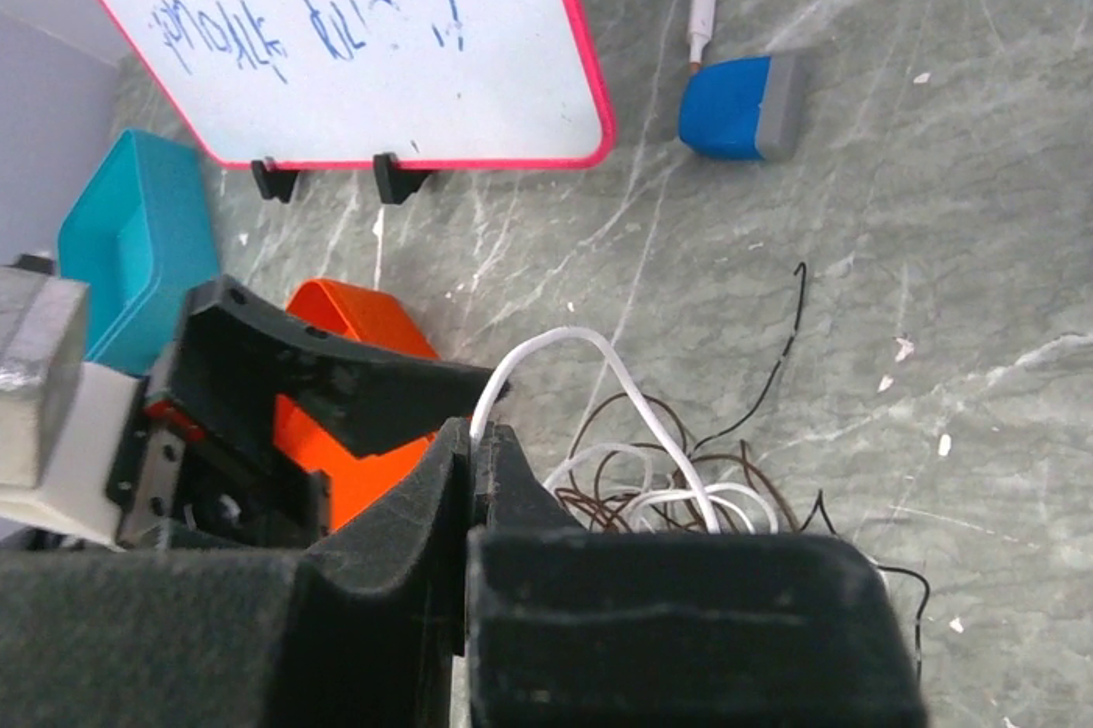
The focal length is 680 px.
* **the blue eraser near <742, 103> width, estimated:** 55 millimeters
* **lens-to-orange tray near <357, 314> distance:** 412 millimeters
